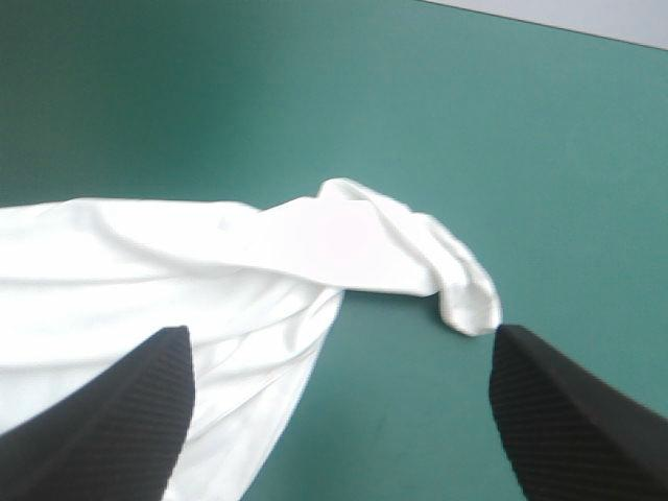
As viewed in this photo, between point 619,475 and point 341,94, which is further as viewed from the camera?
point 341,94

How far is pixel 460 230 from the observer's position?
43.8cm

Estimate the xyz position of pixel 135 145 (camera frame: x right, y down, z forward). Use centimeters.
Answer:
(-16.4, -6.7, 43.1)

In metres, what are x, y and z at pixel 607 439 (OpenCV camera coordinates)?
(0.039, 0.031, 0.074)

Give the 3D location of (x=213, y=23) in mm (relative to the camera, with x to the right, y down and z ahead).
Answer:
(-108, -184, 471)

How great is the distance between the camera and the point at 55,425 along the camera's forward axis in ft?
0.258

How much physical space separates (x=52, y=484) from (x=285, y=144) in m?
0.390

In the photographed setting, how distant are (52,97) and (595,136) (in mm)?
474

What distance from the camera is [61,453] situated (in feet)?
0.231

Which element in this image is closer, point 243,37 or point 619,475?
point 619,475

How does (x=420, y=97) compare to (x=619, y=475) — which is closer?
(x=619, y=475)

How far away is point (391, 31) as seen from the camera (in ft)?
1.594

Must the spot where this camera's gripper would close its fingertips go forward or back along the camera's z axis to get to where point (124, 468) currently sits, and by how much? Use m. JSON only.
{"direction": "back", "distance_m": 0.035}

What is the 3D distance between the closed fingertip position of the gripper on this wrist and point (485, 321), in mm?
296

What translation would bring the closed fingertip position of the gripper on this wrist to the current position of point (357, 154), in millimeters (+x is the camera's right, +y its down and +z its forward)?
(20, -94, 323)

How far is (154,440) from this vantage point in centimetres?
10.0

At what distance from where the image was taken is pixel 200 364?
345 mm

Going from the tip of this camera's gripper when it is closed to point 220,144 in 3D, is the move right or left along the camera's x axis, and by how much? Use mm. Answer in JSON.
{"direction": "left", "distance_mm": 96}

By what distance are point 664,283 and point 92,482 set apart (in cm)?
46.7

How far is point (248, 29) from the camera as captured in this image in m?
0.473

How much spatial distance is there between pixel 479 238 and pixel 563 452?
1.180ft

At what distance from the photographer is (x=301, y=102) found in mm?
456

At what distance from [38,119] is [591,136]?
47.8cm

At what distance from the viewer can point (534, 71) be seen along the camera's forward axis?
48.4cm

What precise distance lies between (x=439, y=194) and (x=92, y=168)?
29.0 cm
